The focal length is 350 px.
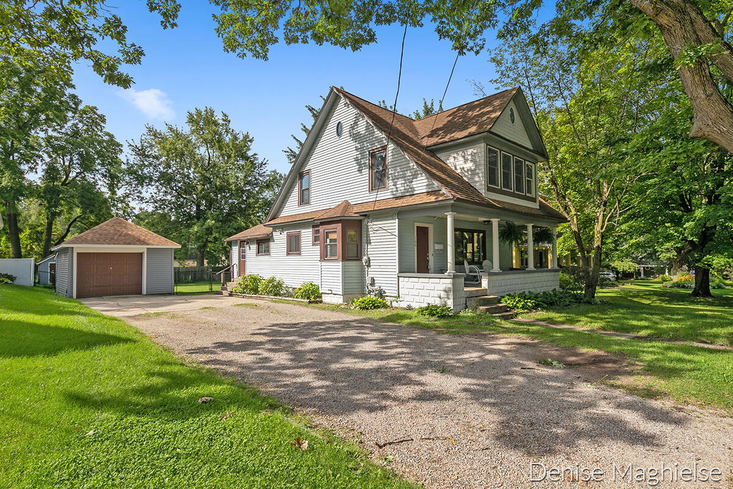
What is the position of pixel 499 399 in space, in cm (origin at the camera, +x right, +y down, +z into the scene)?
(176, 204, 462)

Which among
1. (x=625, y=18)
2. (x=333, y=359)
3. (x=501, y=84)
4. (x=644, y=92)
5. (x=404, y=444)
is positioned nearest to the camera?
(x=404, y=444)

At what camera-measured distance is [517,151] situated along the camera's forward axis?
50.2 feet

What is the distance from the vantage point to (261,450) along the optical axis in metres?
3.19

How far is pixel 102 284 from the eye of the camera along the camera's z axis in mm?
18625

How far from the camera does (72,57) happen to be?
8.45 m

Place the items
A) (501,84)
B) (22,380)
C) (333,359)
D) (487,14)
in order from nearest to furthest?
(22,380), (333,359), (487,14), (501,84)

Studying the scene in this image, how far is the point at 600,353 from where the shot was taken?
7.12m

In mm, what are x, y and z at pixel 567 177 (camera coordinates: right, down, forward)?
(10194, -3398, 17828)

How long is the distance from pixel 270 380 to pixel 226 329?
4.64 metres

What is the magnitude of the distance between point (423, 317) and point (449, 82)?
6.56 meters

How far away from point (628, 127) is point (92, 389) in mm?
16836

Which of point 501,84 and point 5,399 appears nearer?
point 5,399

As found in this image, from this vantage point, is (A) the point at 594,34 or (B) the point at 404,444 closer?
(B) the point at 404,444

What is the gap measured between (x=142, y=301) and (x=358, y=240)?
35.1ft

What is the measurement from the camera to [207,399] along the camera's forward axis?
13.9 ft

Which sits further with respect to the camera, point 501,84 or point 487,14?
point 501,84

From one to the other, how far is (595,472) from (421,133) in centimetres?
1565

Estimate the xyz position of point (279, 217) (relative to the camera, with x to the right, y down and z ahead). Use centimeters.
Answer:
(-465, -142, 1877)

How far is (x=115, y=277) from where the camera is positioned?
19.0 meters

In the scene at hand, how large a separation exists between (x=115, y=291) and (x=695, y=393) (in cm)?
2302

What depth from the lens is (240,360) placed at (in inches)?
252

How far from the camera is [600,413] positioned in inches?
165
